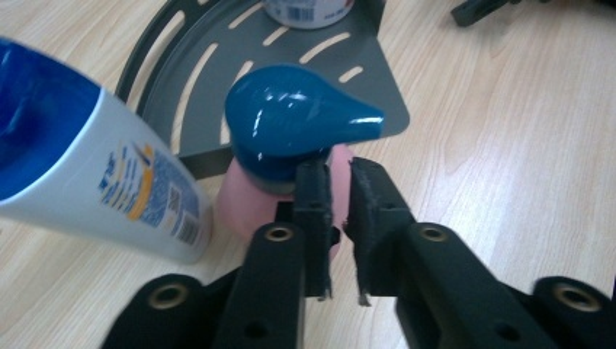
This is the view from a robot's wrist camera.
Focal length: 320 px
What's the distance to the surface at (400, 249) from the camera position?
1. 7.6 centimeters
2. 5.4 centimeters
Answer:
1. 7.6 centimeters
What's the distance to the surface at (327, 233) from the camera position?
1. 7.9 centimeters
2. 34.8 centimeters
3. 16.5 centimeters
4. 3.7 centimeters
Answer:
1. 7.9 centimeters
which is nearer, the surface at (385, 58) or the surface at (179, 233)
1. the surface at (179, 233)
2. the surface at (385, 58)
Answer:
1. the surface at (179, 233)
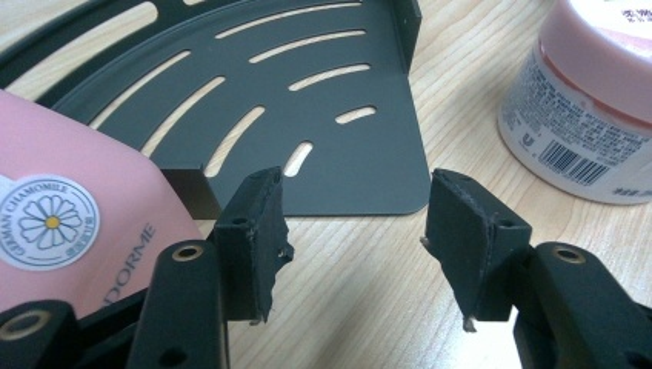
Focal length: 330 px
What's the distance to the surface at (236, 134) from the camera position?
1. 29.9 centimeters
2. 18.7 centimeters
Answer:
2. 18.7 centimeters
What's the distance to the surface at (102, 285) from the camera position?
1. 12.6 centimeters
2. 6.8 centimeters
Answer:
2. 6.8 centimeters
which is nearer, the surface at (558, 196) or the surface at (133, 255)
1. the surface at (133, 255)
2. the surface at (558, 196)
Answer:
1. the surface at (133, 255)
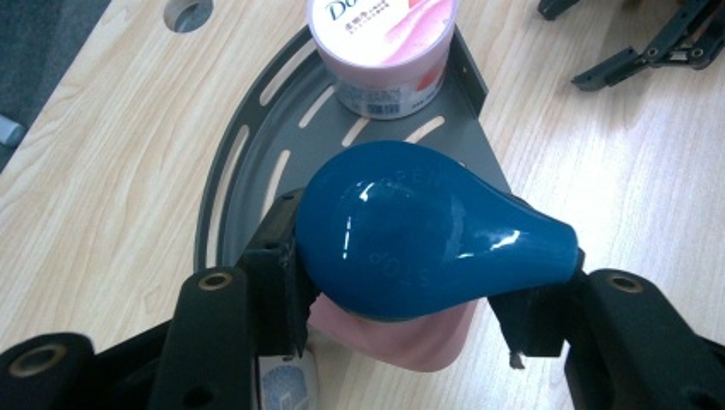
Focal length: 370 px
What's the distance to the surface at (347, 70) from the camera position?
1. 11.2 centimeters
2. 23.4 centimeters
3. 5.3 centimeters
4. 2.5 centimeters
Answer:
2. 23.4 centimeters
What's the distance to the surface at (313, 363) from the camera position?
1. 24.9 centimeters
2. 5.4 centimeters
3. 11.6 centimeters
Answer:
1. 24.9 centimeters
which is nearer, the surface at (38, 106) or the surface at (377, 65)
1. the surface at (38, 106)
2. the surface at (377, 65)
Answer:
2. the surface at (377, 65)
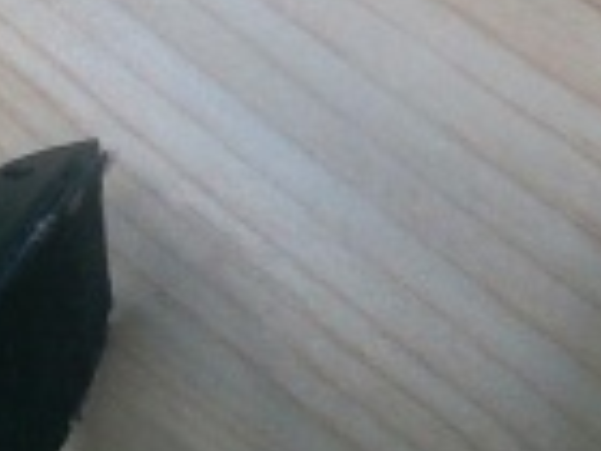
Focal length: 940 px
What's the distance to the surface at (92, 191) from the camera position?
1. 8.8 centimeters
2. 27.5 centimeters
3. 18.8 centimeters
4. 12.8 centimeters
Answer:
1. 8.8 centimeters
What's the distance to the surface at (10, 367) from the camera position?
1. 13.9 centimeters
2. 4.6 centimeters
3. 6.7 centimeters
4. 9.6 centimeters
Answer:
3. 6.7 centimeters
which is nearer, the surface at (15, 423) or the surface at (362, 216)
1. the surface at (362, 216)
2. the surface at (15, 423)
Answer:
2. the surface at (15, 423)
